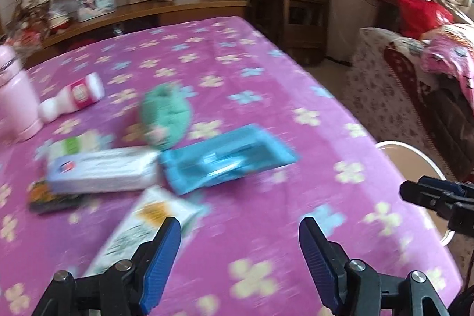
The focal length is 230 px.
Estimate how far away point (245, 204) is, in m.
0.217
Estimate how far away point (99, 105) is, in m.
0.311
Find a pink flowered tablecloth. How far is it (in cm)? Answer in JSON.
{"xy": [261, 87], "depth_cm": 35.7}
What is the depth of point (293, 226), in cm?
20.4
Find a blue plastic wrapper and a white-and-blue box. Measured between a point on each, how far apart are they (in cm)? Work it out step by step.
Blue plastic wrapper: pixel (228, 159), depth ≈ 20.7 cm
White-and-blue box: pixel (103, 170), depth ≈ 19.6 cm
Offset in the image plane ≈ 12.5 cm
Depth offset = 20.7 − 19.6 = 1.1 cm
Total distance = √(offset in the image plane² + depth offset²) = √(12.5² + 1.1²) = 12.5 cm
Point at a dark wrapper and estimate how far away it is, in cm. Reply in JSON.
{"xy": [51, 199], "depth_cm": 18.5}
